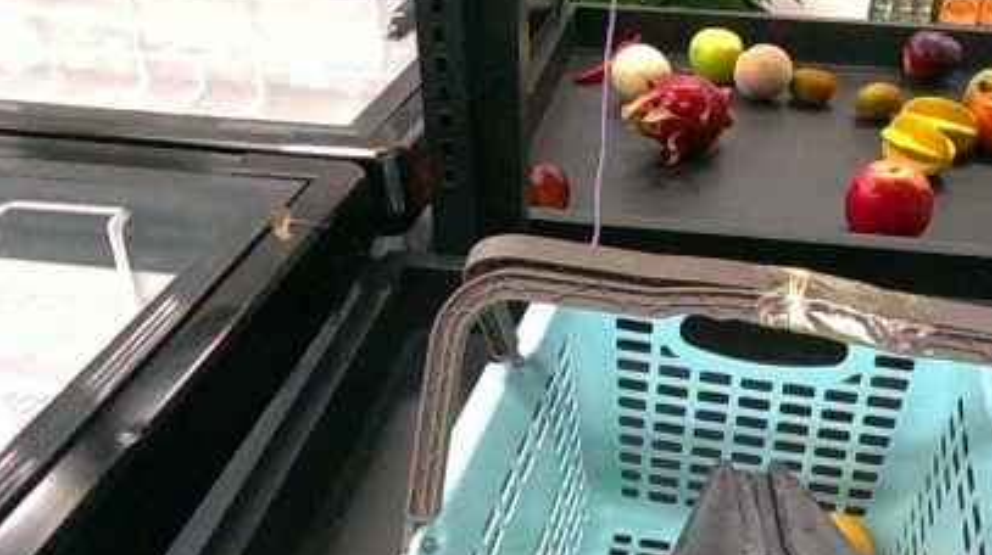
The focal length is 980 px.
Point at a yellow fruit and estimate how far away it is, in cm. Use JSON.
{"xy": [910, 137], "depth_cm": 125.1}
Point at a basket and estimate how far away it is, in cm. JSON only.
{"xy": [588, 439], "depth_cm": 67.8}
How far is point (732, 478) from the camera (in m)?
0.09
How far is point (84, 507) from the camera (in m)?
0.51
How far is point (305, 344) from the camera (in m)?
0.75
